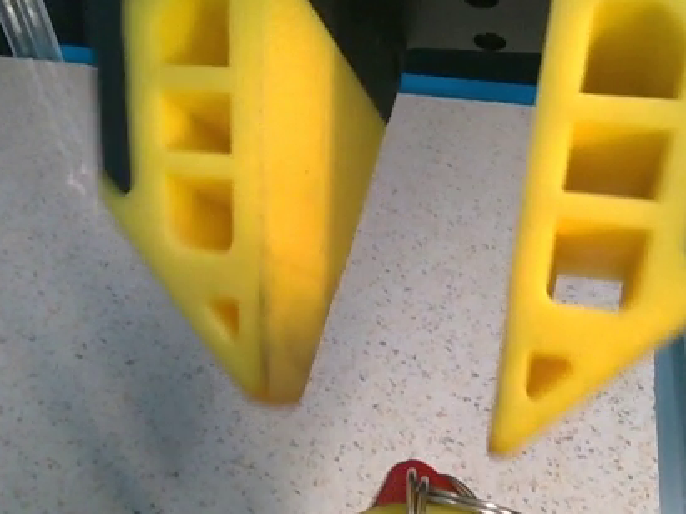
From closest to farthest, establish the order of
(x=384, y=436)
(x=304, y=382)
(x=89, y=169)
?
1. (x=304, y=382)
2. (x=384, y=436)
3. (x=89, y=169)

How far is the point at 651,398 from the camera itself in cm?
32.5

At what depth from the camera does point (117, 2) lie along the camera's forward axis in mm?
88

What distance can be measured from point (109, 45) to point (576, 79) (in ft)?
0.19

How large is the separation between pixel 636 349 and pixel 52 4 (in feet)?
2.88

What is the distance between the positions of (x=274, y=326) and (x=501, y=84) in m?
0.64

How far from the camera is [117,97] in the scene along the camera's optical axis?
89 mm

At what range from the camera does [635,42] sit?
0.233 ft

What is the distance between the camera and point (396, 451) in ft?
1.03

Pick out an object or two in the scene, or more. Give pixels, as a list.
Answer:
- keyring [459, 504]

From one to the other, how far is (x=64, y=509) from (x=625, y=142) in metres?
0.31

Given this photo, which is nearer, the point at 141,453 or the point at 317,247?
the point at 317,247

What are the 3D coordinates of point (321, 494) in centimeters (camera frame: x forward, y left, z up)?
(29.9, 1.0, -11.1)

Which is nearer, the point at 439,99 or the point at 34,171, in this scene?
the point at 34,171

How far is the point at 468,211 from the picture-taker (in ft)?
1.57

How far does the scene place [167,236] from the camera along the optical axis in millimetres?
90

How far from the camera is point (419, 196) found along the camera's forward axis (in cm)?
49.9

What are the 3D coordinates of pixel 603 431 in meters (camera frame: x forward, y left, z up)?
(0.311, -0.131, -0.088)
